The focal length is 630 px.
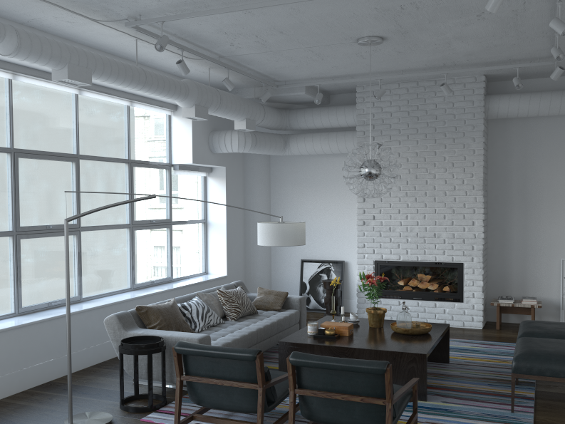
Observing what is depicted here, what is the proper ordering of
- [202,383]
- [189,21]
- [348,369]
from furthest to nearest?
[189,21], [202,383], [348,369]

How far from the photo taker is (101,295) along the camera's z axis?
703cm

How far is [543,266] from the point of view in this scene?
835cm

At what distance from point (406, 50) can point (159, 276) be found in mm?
34864

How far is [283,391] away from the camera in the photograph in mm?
4559

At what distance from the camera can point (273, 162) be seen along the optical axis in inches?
385

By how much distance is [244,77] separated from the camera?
8.02m

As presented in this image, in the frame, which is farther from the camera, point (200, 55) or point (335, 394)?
point (200, 55)

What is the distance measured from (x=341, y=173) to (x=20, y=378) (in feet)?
17.8

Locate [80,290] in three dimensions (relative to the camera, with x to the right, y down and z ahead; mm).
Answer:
(-2160, 840, 6705)

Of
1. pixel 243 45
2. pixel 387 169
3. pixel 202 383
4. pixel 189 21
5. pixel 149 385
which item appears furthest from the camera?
pixel 243 45

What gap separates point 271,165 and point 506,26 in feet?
15.2

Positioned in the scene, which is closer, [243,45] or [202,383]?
[202,383]

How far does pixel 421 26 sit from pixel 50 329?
4409 millimetres

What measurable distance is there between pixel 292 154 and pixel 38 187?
15225 mm

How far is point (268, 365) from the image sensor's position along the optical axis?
6282 millimetres

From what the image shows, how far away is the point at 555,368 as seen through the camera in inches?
187

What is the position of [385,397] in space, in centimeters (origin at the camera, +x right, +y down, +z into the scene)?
(63, 113, 382)

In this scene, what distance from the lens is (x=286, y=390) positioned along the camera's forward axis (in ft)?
15.1

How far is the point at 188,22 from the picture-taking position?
5552 mm

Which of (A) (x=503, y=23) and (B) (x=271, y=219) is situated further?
(B) (x=271, y=219)

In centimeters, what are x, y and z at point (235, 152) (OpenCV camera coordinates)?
(-70, -88, 939)

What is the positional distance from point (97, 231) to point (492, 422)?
21.8 m
